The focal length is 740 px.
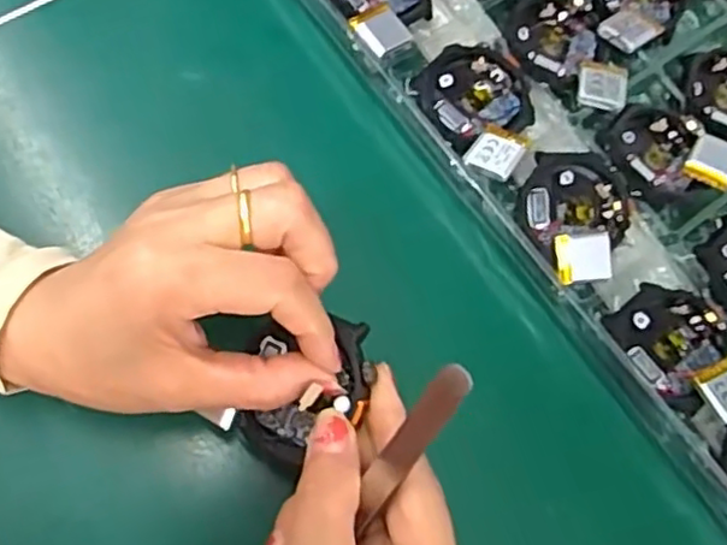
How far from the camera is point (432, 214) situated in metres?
0.354

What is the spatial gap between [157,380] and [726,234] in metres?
0.269

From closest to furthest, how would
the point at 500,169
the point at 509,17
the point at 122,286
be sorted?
the point at 122,286, the point at 500,169, the point at 509,17

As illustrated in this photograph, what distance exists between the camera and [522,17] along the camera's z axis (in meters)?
0.379

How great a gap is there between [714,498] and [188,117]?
28.4cm

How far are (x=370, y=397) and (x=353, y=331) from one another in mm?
22

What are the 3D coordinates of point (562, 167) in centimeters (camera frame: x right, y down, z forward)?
(8.8, -4.7, 34.8)

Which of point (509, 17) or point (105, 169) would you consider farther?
point (509, 17)

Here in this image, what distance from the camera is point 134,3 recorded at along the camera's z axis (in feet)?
1.163

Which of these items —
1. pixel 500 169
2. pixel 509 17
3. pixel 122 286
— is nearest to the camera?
pixel 122 286

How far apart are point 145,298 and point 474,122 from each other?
19.0 cm

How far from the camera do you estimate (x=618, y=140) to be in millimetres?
366

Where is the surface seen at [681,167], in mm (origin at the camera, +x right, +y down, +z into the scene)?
(146, -48, 364)

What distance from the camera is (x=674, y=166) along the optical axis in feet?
1.196

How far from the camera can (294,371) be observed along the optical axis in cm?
23.9

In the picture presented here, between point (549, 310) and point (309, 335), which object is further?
point (549, 310)

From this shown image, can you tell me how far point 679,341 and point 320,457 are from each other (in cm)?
19.0

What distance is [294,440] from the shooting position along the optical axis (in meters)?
0.251

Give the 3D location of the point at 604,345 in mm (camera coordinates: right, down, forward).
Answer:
(103, 32, 335)

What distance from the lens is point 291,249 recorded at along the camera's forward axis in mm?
233

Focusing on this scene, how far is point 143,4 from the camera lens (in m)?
0.355

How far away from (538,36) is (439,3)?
5.1 centimetres

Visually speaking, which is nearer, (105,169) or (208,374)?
(208,374)
